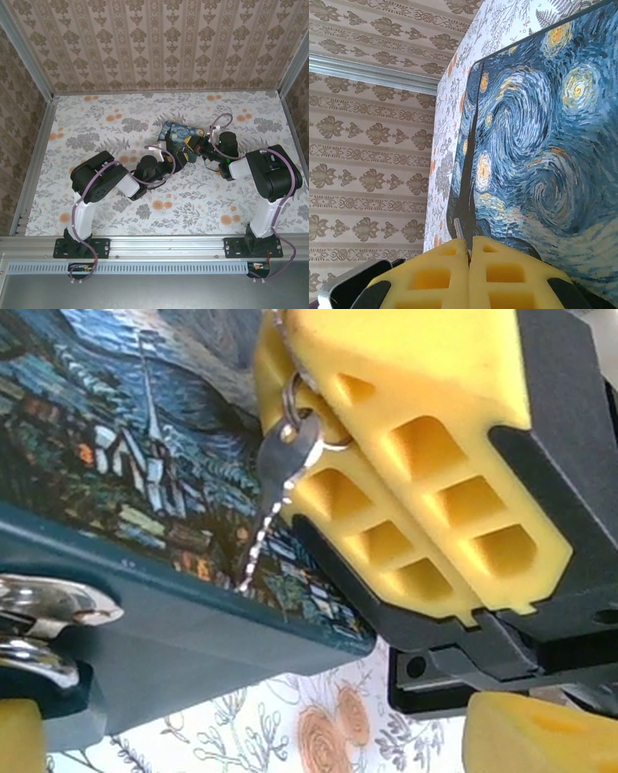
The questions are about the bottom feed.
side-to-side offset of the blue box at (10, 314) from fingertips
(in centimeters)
2.9 cm left
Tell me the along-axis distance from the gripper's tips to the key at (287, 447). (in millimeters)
Approx. 27 mm
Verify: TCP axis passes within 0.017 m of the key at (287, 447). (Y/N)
N
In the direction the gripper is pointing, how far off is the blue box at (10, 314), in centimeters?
Approx. 0.7 cm
